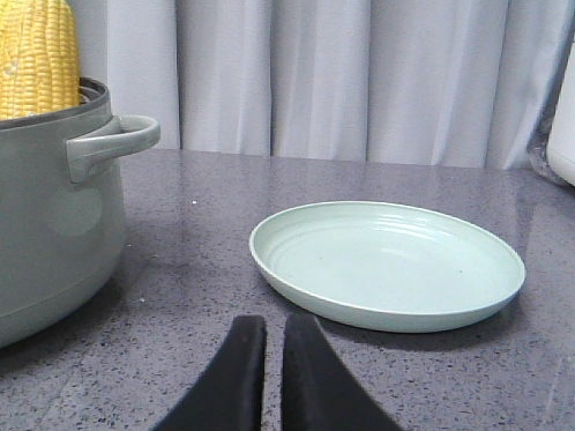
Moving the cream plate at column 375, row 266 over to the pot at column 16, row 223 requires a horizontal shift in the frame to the left.
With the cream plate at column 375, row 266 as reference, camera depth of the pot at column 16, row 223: closer.
